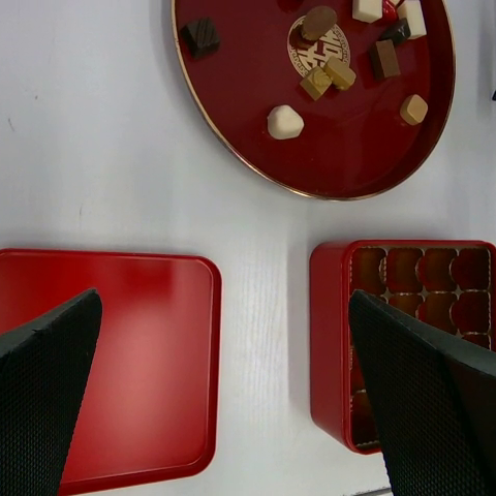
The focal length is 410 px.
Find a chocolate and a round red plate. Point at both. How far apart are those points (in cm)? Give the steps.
Chocolate: at (202, 38), depth ≈ 33.6 cm
Round red plate: at (354, 150), depth ≈ 40.3 cm
Offset across the image ≈ 16.6 cm
Depth offset = 40.3 - 33.6 = 6.7 cm
Straight-line distance = √(offset across the image² + depth offset²) = √(16.6² + 6.7²) = 17.9 cm
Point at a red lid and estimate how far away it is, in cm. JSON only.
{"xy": [146, 426], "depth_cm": 33.3}
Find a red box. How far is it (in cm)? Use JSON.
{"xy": [444, 283], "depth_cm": 38.9}
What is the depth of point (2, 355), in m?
0.087
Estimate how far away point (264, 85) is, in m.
0.371
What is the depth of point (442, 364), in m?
0.085
